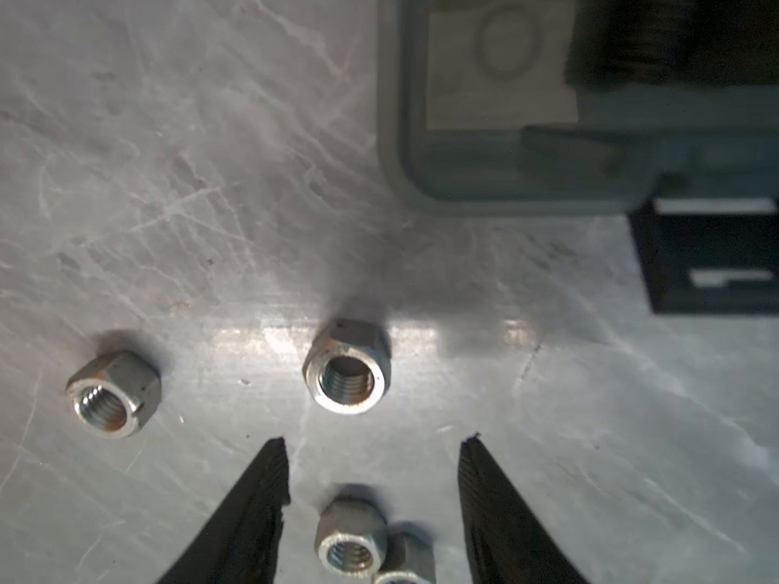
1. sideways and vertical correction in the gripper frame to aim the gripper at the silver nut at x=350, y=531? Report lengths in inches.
Left by 0.4 inches; down by 2.1 inches.
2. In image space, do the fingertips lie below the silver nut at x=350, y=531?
No.
